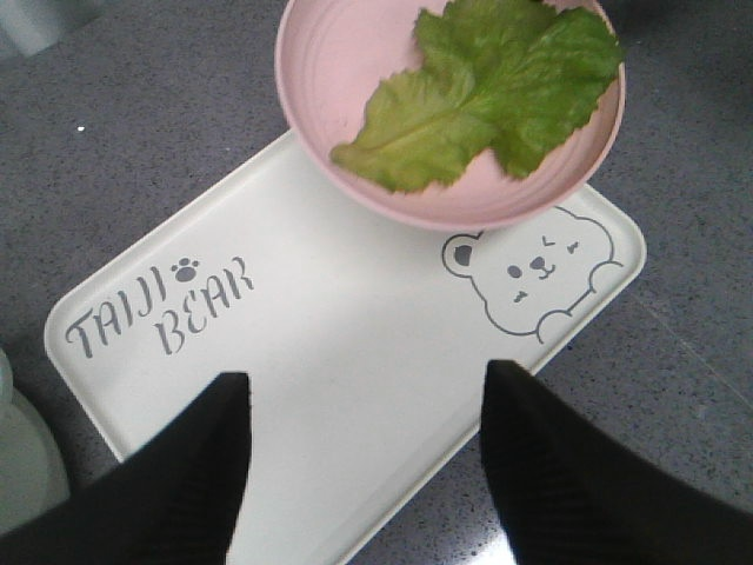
The forward distance from the fingertips along the gripper's pointing direction to the tray seen at <365, 323> is 26 centimeters.
